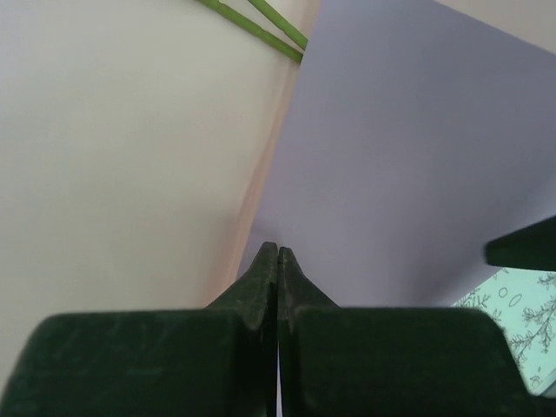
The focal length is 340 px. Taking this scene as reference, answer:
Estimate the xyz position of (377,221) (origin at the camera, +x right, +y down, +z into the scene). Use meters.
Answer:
(0.052, 0.006, 0.173)

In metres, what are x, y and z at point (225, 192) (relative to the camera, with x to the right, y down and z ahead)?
(-0.023, -0.008, 0.161)

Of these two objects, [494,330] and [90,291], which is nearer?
[494,330]

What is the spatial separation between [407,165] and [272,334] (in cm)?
12.6

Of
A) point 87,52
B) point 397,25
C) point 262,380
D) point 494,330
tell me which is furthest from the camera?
point 397,25

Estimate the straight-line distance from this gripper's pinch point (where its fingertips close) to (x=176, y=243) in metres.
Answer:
0.047

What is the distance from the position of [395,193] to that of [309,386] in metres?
0.156

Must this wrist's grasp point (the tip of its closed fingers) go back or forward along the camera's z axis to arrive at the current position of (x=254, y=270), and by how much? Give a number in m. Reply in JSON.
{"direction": "back", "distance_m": 0.034}

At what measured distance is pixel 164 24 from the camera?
152 mm

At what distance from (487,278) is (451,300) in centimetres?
3.2

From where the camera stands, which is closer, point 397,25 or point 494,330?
point 494,330

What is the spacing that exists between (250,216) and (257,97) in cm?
5.7

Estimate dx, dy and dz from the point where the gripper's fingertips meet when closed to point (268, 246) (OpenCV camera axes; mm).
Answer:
(-4, -2, 5)

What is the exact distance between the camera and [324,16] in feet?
0.550

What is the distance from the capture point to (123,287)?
0.151m

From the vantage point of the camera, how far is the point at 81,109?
145mm

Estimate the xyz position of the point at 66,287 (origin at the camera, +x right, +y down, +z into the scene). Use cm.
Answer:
(-9.0, 3.4, 14.5)

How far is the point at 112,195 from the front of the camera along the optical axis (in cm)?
14.9

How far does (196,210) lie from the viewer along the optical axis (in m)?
0.158

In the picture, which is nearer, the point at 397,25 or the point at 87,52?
the point at 87,52

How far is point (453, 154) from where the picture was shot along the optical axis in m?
0.178

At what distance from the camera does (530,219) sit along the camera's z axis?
0.191 m

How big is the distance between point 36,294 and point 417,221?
0.595 feet

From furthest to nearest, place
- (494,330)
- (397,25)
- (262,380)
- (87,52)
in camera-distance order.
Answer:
1. (397,25)
2. (87,52)
3. (262,380)
4. (494,330)

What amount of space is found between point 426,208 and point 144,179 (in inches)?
5.53

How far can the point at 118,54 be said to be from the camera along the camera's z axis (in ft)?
0.485

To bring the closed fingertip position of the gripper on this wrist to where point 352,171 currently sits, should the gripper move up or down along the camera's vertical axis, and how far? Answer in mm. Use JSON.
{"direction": "up", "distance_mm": 37}
